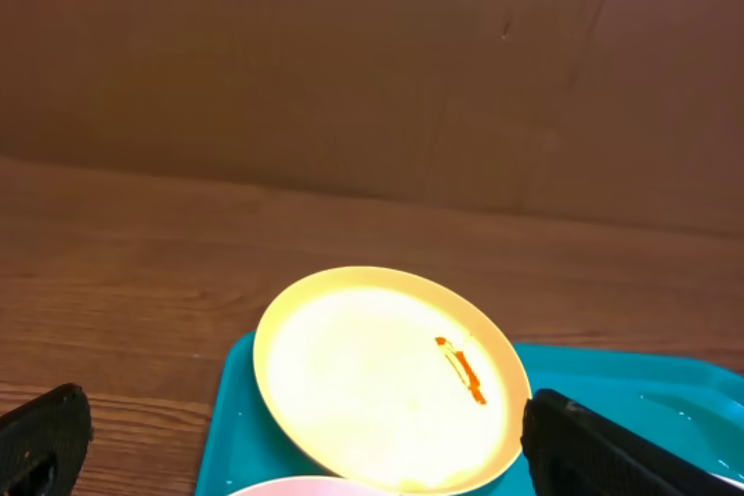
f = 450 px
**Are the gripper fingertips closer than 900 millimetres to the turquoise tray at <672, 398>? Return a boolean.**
true

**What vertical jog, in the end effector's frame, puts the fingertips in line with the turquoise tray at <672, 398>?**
down: 179 millimetres

